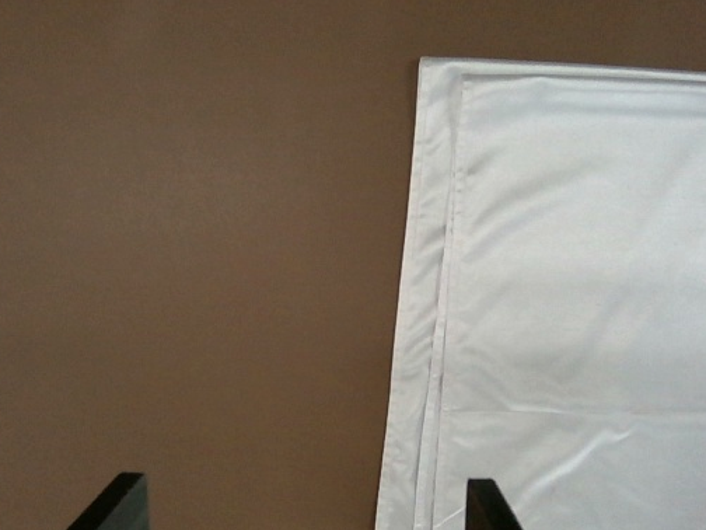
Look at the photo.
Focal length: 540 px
Prompt: distance from camera to point (237, 180) (cm)?
Response: Point (237, 180) sits 58.1 cm from the camera.

Prompt: How far are point (460, 59) and point (416, 526) from each other (cm)?
Response: The actual distance between point (460, 59) and point (416, 526) is close to 50.9 cm.

Prompt: What's the range from the camera to point (416, 526) (cm)?
Response: In camera coordinates, point (416, 526) has a depth of 60.0 cm.

Prompt: How far does the camera sit from point (460, 59) (cm)?
Response: From where the picture was taken, point (460, 59) is about 57.0 cm away.

Prompt: So how far away from us is point (357, 77) in this picture (cm)?
Response: Measured from the camera, point (357, 77) is 57.4 cm away.

Prompt: What's the camera depth reading for point (276, 407) (cm)?
Response: From where the picture was taken, point (276, 407) is about 59.5 cm away.

